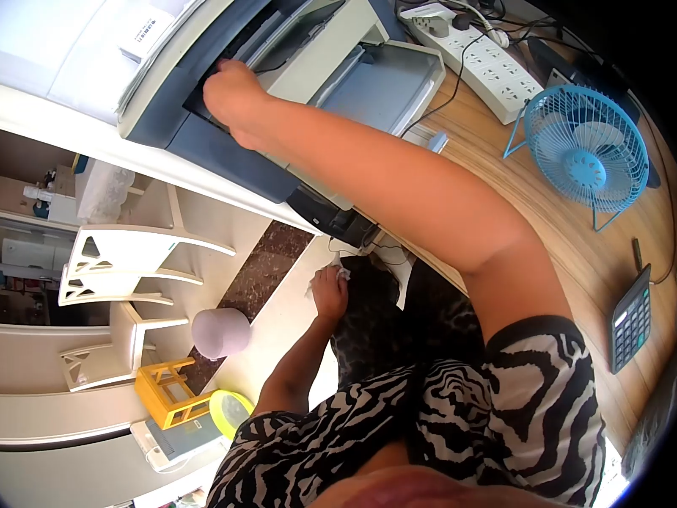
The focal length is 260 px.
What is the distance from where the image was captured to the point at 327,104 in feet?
1.227

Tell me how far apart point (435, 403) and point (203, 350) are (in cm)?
124.8

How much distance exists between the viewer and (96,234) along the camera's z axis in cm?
111.0

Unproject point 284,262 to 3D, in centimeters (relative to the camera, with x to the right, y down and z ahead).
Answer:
(-27.2, 4.5, 130.5)

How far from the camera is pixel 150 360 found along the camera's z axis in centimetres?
158.6

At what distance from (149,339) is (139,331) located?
840 mm

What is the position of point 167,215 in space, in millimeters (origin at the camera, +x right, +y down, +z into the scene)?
(-880, -195, 1134)

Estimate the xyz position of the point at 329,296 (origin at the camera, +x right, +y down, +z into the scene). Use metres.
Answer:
(-0.021, 0.100, 0.604)

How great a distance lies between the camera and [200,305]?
1.520m

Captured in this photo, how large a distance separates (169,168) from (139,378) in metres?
1.394

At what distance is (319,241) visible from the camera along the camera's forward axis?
124.4 cm

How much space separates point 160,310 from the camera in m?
1.783

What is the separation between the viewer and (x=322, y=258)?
1234mm

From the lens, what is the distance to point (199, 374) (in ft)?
4.888

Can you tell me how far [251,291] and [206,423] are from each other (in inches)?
40.14

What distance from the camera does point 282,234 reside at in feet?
4.318

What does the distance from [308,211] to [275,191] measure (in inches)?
14.76
